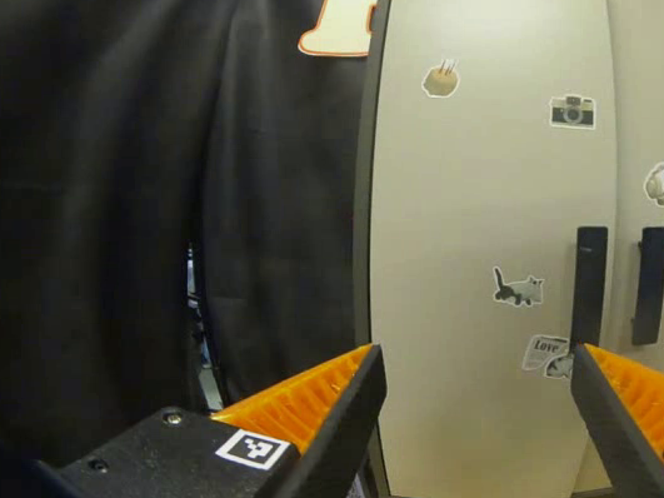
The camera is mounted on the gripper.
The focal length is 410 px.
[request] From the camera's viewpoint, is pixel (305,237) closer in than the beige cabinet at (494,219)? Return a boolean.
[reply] False
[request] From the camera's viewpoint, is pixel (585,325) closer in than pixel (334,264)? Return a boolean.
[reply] True
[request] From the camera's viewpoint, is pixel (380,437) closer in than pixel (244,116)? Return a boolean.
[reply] True
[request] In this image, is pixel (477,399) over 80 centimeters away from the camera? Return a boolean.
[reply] False
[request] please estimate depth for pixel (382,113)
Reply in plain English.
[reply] The estimated depth of pixel (382,113) from the camera is 37 centimeters.
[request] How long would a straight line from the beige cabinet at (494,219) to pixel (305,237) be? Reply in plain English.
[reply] The beige cabinet at (494,219) and pixel (305,237) sit about 50 centimeters from each other.
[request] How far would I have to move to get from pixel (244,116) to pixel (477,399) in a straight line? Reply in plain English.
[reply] Pixel (244,116) and pixel (477,399) sit about 71 centimeters from each other.
